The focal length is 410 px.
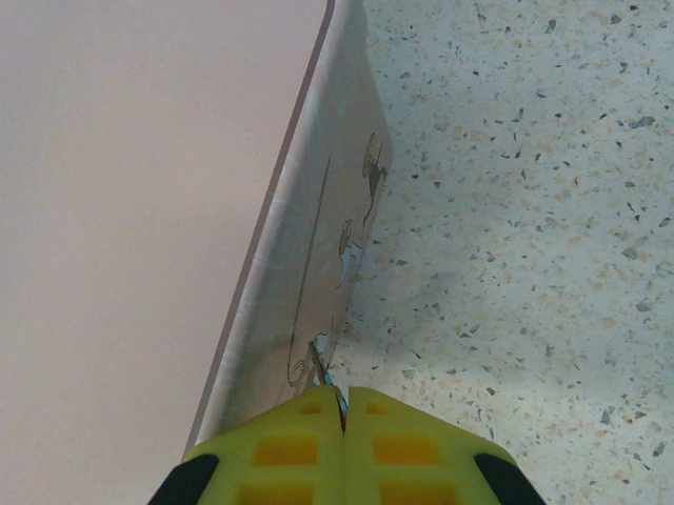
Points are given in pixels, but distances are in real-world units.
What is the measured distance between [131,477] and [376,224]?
0.357 ft

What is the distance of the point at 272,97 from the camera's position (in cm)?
7.2

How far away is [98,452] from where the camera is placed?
0.072 m

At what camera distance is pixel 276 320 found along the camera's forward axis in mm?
82

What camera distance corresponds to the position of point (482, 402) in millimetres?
137

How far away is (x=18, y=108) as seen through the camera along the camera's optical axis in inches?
3.28

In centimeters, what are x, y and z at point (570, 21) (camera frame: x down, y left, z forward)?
(-8.4, -8.2, 14.5)

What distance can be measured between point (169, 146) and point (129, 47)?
0.89 inches

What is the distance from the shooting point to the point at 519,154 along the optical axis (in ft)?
0.472

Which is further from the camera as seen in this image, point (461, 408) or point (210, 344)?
point (461, 408)

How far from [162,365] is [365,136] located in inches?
2.90

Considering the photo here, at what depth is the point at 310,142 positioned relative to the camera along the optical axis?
0.242ft

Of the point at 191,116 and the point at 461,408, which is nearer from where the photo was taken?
the point at 191,116

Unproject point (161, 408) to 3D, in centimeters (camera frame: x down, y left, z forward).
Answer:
(2.6, 3.0, 7.0)

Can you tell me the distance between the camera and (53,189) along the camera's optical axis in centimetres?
8.0

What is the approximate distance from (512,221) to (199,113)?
11.0 centimetres

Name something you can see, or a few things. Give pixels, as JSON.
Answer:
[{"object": "tiny thin silvery key", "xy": [329, 382]}]
